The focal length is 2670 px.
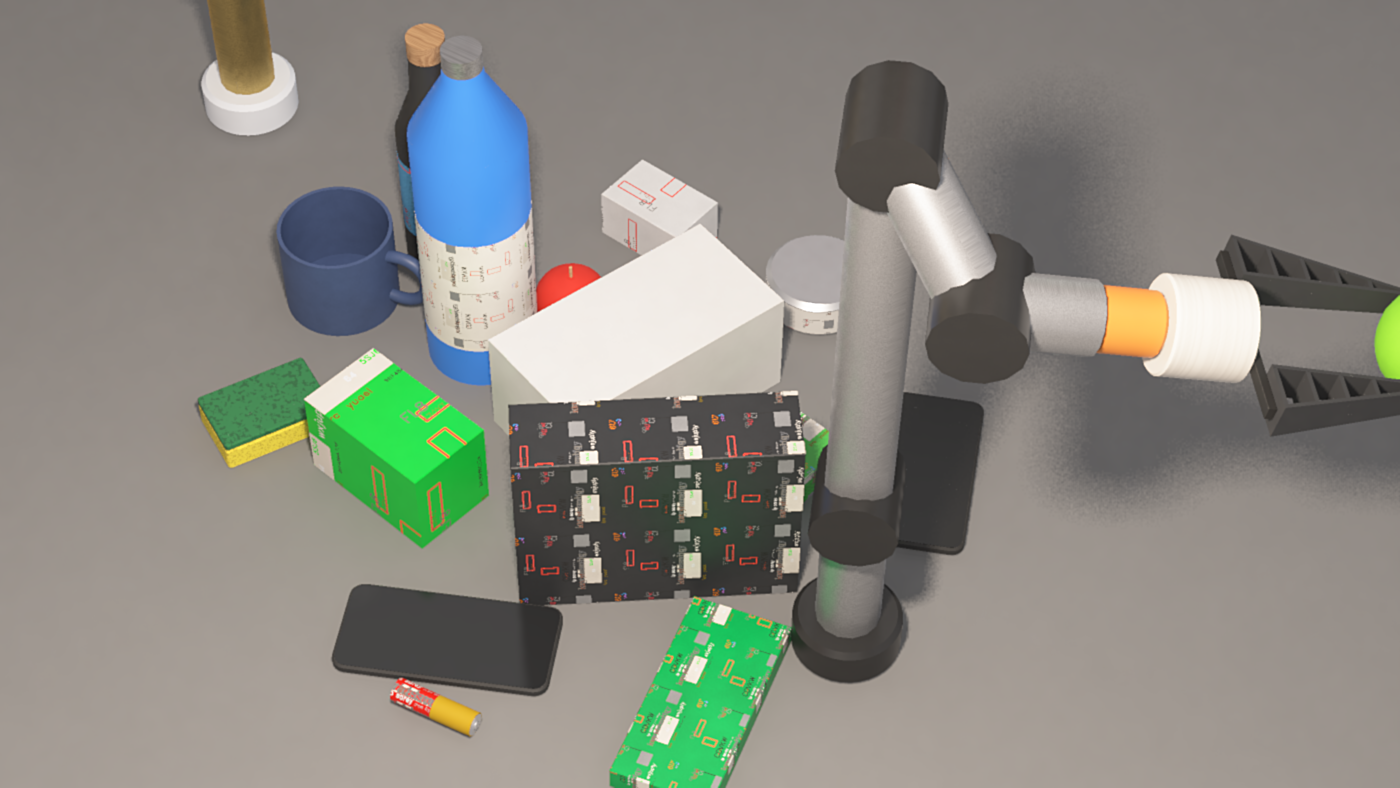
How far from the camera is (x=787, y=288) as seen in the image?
2.12 meters

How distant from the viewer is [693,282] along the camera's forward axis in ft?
6.70

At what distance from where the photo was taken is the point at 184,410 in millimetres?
2079

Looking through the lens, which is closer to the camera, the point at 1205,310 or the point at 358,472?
the point at 1205,310

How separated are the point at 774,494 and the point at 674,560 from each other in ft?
0.33

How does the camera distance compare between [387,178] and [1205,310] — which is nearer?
[1205,310]

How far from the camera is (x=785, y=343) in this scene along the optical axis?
2.13 meters

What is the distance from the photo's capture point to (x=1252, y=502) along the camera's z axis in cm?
202.8

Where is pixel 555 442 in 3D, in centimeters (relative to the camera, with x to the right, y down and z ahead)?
(-10.0, 3.4, 185.2)

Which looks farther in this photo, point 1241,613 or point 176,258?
point 176,258

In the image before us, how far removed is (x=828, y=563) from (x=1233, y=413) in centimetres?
42.0

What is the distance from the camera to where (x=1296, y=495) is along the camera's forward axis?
203.3 cm

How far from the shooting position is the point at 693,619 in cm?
192.5

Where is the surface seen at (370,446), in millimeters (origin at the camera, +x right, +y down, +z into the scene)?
(-241, 38, 1954)

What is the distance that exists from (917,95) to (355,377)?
61.5 centimetres

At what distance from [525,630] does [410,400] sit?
0.20 metres

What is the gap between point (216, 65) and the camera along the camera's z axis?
2.29 meters
